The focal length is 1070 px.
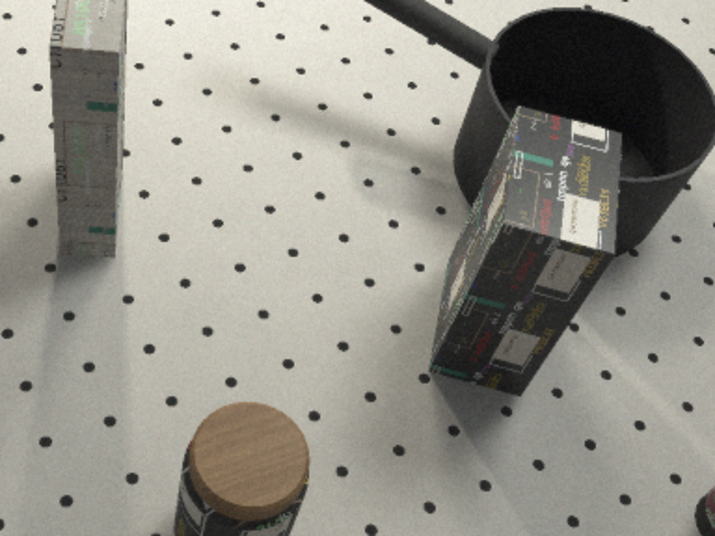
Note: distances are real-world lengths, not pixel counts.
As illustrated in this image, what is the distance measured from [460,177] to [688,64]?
7.24 inches

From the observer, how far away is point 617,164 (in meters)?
0.64

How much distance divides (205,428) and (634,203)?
0.36 metres

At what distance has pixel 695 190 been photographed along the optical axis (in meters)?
0.87

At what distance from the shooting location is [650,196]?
2.453 feet

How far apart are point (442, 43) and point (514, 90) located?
0.12 meters

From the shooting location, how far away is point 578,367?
74.7 cm

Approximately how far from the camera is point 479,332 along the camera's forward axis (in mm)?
675

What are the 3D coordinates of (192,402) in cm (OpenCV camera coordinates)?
(-10.4, 8.6, 67.2)

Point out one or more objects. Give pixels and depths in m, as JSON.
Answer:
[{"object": "pot", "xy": [561, 80], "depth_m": 0.877}, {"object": "jar", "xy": [239, 494], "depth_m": 0.523}]

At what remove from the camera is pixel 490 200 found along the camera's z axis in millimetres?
657

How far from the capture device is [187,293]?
71.9cm

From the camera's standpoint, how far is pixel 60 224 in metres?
0.69

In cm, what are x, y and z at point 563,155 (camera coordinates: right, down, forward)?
(11.8, -6.5, 63.2)
